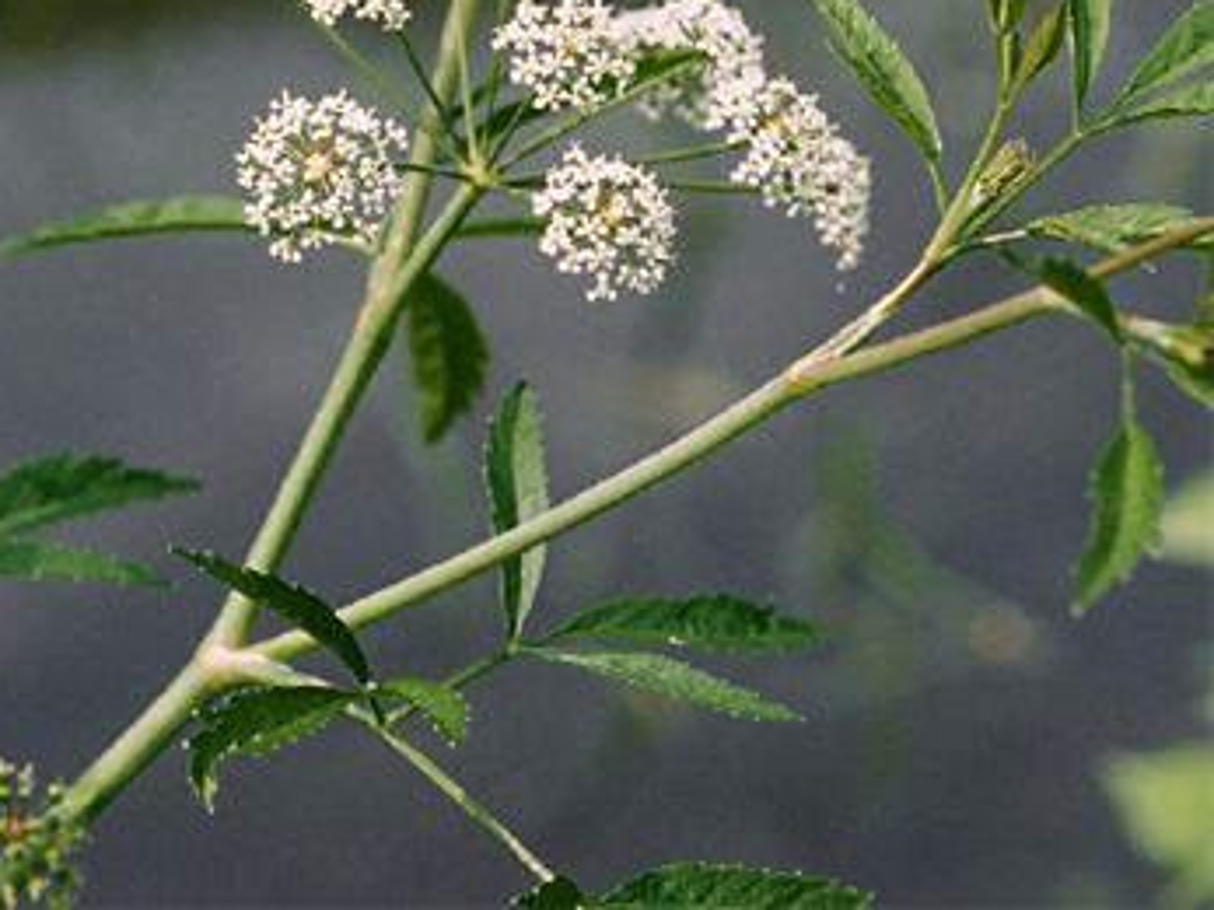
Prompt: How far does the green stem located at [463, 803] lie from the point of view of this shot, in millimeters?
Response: 438 millimeters.

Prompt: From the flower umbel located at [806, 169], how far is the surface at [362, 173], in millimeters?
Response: 46 millimeters.

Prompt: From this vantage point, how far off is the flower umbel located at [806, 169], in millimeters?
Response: 470 millimeters.

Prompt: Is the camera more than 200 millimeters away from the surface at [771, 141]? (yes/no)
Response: Yes.

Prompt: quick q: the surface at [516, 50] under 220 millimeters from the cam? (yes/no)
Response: No.

